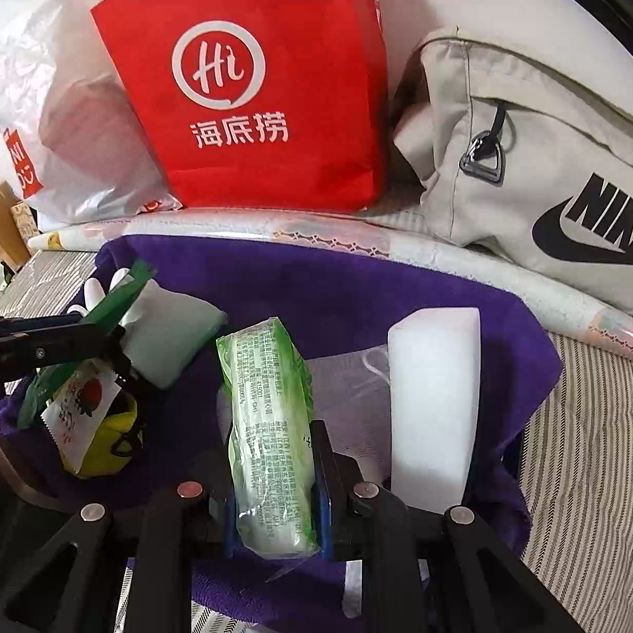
Let me know whether the light green tissue pack exceeds 6.2 cm in width. Format: JSON
=> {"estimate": false}
In terms of distance to the camera, which is greater: the purple towel at (x=336, y=303) or the light green tissue pack? Format: JSON
=> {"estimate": "purple towel"}
Guess how far the white sponge block is from the lens. Answer in cm. Format: JSON
=> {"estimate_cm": 9.1}
